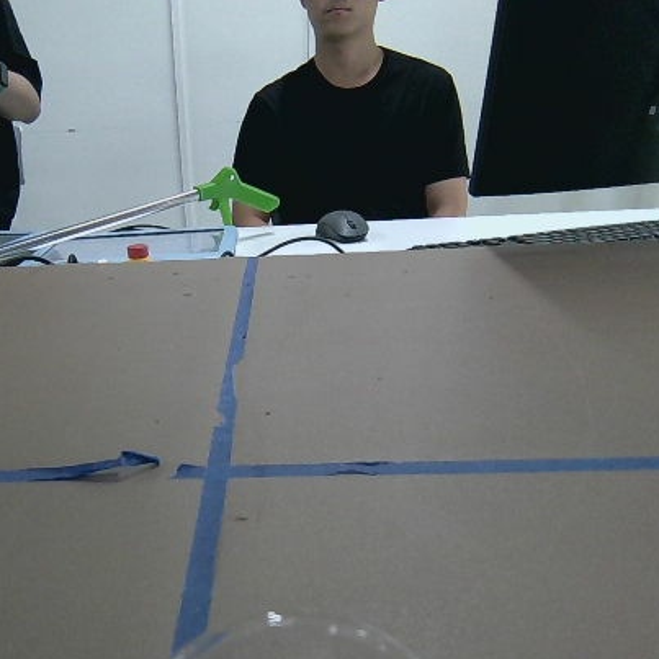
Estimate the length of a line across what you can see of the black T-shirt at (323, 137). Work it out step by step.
Physical size ≈ 47.0 cm
Opposite edges: (238, 142), (463, 130)
Apparent size = √((463 - 238)² + (142 - 130)²) = 225 px
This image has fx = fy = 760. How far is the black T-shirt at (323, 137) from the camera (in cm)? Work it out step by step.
Depth = focal length × physical size / apparent size = 760 × 47.0 / 225 = 158.8 cm
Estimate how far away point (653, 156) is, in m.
0.746
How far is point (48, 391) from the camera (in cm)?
42.3
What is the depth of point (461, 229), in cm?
123.7
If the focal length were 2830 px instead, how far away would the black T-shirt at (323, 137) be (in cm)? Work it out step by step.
Depth = focal length × physical size / apparent size = 2830 × 47.0 / 225 = 591.2 cm
